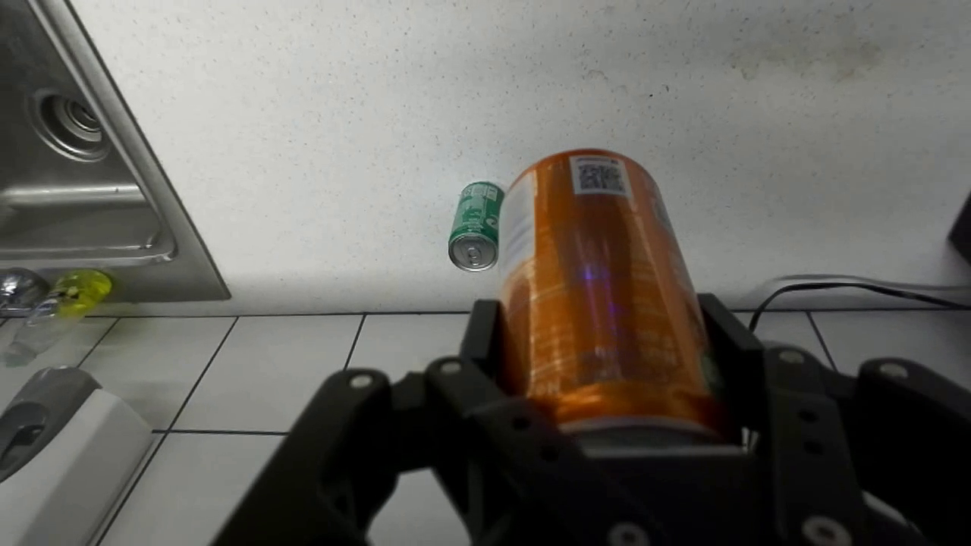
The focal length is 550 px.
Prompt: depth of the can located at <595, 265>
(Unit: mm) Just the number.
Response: 141

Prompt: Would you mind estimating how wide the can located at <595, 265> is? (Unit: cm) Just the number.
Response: 5.2

